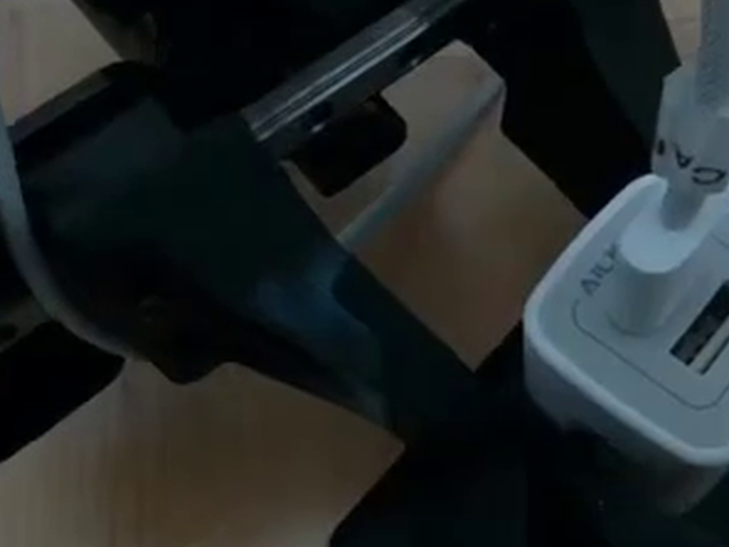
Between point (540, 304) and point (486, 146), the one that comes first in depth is point (540, 304).
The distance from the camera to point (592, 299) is 4.0 inches.
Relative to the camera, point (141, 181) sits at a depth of 4.2 inches.
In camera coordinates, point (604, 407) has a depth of 3.8 inches.
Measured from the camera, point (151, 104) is 4.3 inches away.
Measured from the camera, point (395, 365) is 4.5 inches away.
